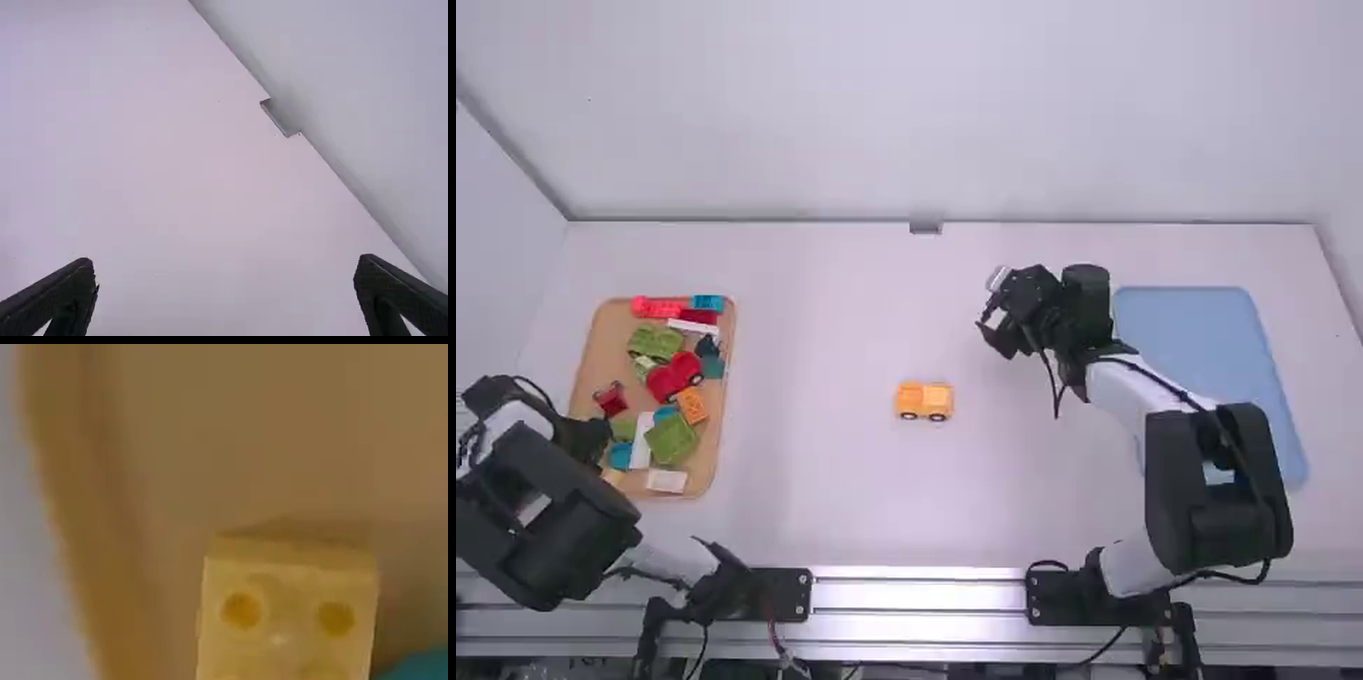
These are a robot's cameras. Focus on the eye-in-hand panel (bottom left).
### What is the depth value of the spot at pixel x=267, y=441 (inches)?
About 5.5 inches

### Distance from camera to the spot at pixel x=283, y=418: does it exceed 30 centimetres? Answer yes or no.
No

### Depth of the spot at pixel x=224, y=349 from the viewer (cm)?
About 13.6 centimetres

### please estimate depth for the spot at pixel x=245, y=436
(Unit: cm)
About 13.9 centimetres

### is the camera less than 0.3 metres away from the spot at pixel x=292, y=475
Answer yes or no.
Yes

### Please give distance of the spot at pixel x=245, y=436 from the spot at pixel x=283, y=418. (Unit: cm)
About 0.9 centimetres

